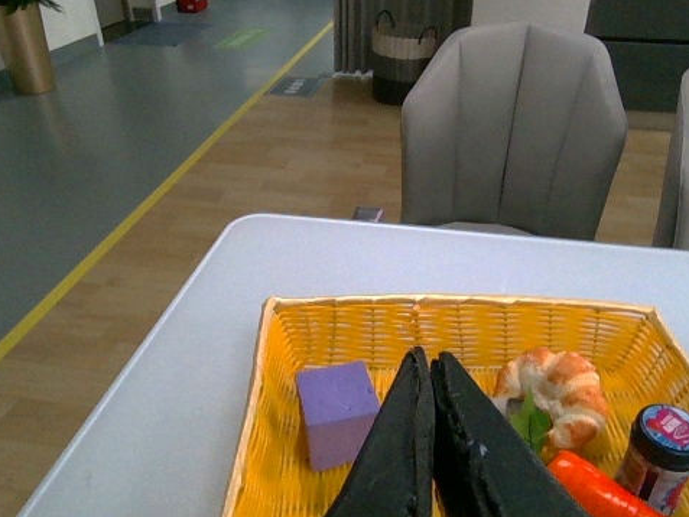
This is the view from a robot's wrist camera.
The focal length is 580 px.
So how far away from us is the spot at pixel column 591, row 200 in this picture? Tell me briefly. Along the camera's viewing axis, the spot at pixel column 591, row 200 is 99.8 cm out.
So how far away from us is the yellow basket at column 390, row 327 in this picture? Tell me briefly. Along the camera's viewing axis, the yellow basket at column 390, row 327 is 55.9 cm out.
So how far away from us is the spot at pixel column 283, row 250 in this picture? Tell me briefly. Along the camera's viewing axis, the spot at pixel column 283, row 250 is 80.2 cm out.
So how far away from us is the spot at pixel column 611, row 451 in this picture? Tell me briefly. Along the camera's viewing axis, the spot at pixel column 611, row 451 is 48.1 cm out.
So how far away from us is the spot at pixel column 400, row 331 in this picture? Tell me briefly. Along the camera's viewing axis, the spot at pixel column 400, row 331 is 56.0 cm out.
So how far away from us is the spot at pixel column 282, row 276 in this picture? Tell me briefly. Along the camera's viewing axis, the spot at pixel column 282, row 276 is 74.9 cm out.
